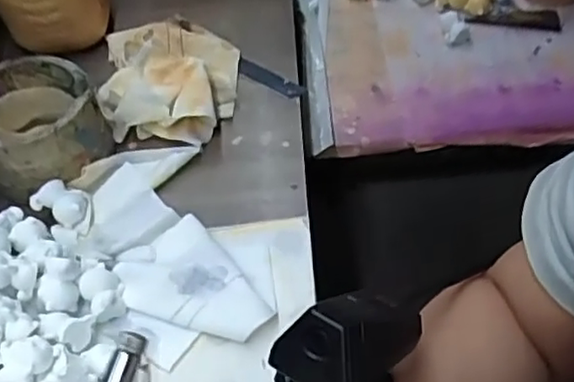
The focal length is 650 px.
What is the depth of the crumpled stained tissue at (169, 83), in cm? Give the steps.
Endpoints: (97, 90), (237, 90)
Real size ≈ 10.7 cm
Size in the image = 237 − 97 = 140 px
Distance = focal length × real size / size in the image = 650 × 10.7 / 140 = 49.7 cm
